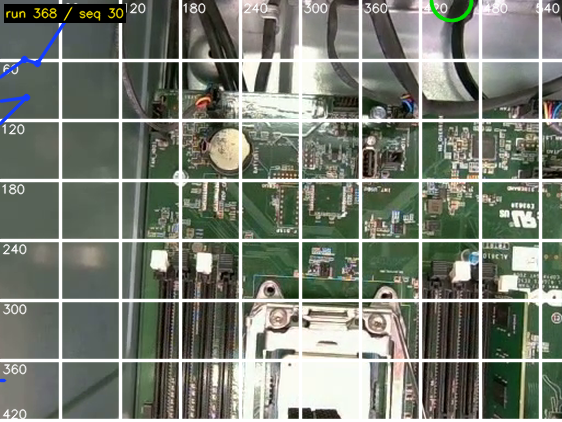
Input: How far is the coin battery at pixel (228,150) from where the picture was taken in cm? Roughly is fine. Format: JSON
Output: {"result_cm": 21}
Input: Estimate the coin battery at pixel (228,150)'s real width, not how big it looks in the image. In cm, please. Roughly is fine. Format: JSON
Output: {"result_cm": 2}
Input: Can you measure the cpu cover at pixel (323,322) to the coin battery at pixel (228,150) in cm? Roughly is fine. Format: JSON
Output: {"result_cm": 9}
